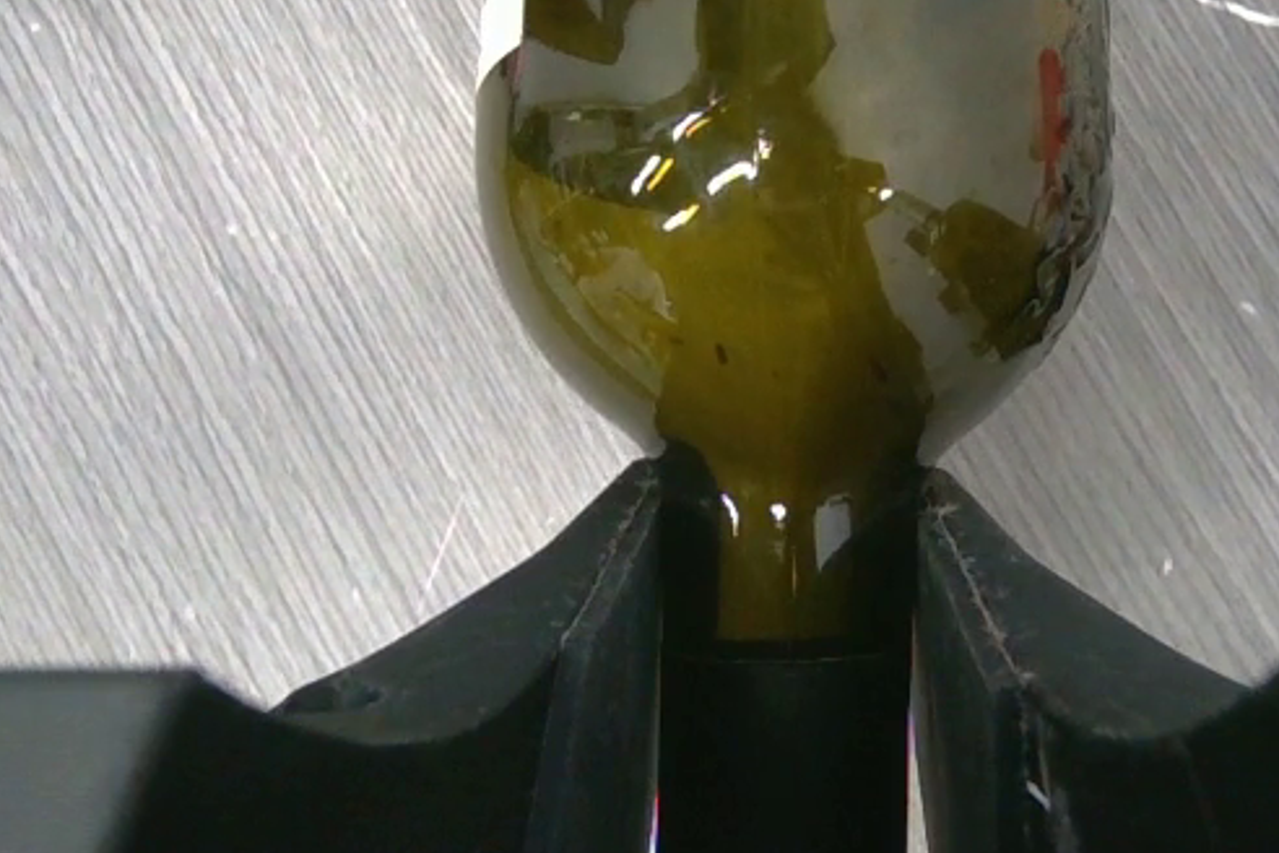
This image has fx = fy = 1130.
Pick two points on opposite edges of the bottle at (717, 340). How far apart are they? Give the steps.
Physical size ≈ 5.7 cm
Endpoints: (536, 340), (1051, 340)
Apparent size = 1051 - 536 = 515 px
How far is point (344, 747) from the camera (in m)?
0.044
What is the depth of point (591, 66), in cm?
11.2
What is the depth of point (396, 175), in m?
0.237
